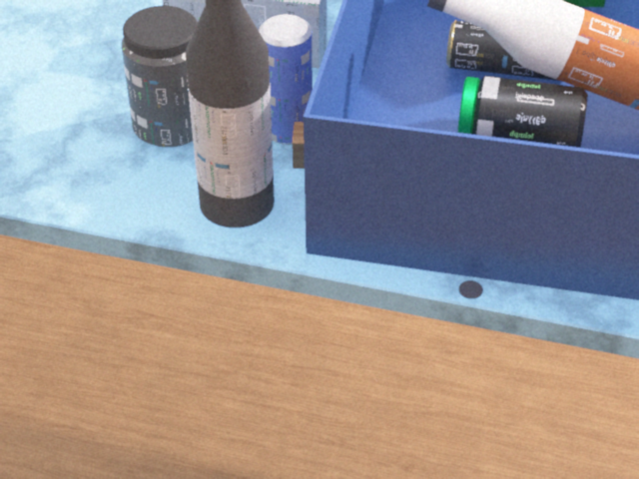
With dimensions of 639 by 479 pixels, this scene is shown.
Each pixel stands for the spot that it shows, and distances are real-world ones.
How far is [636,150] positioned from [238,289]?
1.285 metres

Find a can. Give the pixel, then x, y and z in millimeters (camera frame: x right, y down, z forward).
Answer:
(288, 72), at (-32, -168, 1318)

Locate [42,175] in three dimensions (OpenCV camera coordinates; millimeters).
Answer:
(-287, -67, 1357)

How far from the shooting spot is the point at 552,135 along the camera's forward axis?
1321mm

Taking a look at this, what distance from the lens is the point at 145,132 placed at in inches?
54.09

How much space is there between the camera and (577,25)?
4.324 feet

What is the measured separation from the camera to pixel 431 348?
2.436 meters

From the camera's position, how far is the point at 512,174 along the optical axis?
1.150 m

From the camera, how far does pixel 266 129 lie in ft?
4.056

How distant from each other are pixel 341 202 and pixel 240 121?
0.120 m

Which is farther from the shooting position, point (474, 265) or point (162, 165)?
point (162, 165)

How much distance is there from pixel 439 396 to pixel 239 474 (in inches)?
15.40

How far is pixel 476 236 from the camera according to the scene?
1.210m

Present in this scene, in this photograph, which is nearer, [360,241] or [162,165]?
[360,241]

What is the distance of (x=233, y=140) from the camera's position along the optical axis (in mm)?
1219

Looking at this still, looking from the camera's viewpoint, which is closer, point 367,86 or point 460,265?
point 460,265

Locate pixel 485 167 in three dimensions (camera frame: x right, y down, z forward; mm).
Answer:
(146, -64, 1151)

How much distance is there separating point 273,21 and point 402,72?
0.211m
